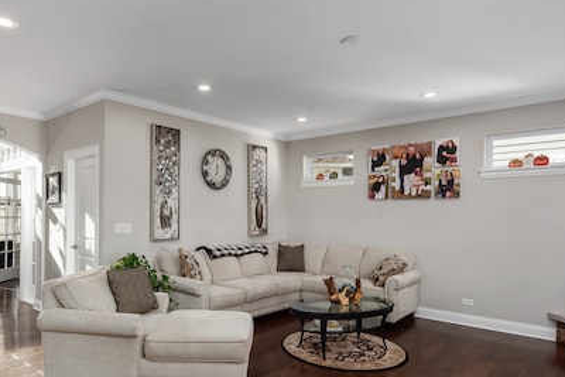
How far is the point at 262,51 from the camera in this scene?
3406 millimetres

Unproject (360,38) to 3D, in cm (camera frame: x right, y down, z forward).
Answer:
(57, -114, 327)

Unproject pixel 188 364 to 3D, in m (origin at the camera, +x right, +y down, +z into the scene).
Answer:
(-0.67, 1.25, 2.67)

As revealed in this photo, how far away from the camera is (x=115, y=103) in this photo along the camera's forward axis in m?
4.31

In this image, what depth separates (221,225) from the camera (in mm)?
5627

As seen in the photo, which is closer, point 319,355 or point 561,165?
point 319,355

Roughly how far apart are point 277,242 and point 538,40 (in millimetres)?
4156

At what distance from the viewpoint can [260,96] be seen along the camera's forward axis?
4.65m

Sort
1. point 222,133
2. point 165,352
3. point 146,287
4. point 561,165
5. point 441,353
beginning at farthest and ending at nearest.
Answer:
point 222,133, point 561,165, point 441,353, point 146,287, point 165,352

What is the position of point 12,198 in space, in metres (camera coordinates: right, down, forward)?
(-4.93, 0.17, 6.61)

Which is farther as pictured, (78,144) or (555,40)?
(78,144)

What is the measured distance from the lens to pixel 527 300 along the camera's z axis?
16.0 feet

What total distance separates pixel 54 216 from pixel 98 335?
2.87 m

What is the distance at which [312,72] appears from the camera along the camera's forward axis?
13.0 feet

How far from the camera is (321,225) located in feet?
21.2

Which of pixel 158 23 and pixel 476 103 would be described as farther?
pixel 476 103

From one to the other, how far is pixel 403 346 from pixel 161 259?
2.81 meters

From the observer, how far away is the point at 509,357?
4037mm

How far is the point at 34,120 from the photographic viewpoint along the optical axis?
4878 mm

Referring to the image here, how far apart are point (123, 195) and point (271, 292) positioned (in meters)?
2.23

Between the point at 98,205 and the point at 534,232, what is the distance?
4922mm

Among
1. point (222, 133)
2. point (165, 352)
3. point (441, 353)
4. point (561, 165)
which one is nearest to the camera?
point (165, 352)

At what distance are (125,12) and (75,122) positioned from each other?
8.00 feet
